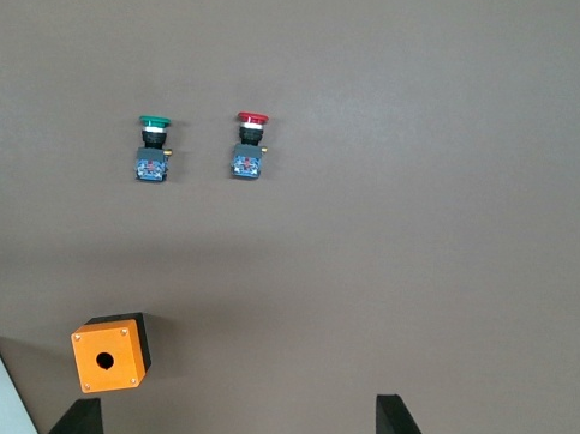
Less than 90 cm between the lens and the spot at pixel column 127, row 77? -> yes
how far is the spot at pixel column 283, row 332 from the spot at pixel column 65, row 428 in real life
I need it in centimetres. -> 51.1
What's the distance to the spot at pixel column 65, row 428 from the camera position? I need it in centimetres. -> 12.4
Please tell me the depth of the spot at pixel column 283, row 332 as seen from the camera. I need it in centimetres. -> 62.2
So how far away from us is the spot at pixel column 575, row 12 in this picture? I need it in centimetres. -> 59.0
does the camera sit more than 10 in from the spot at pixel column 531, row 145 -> yes
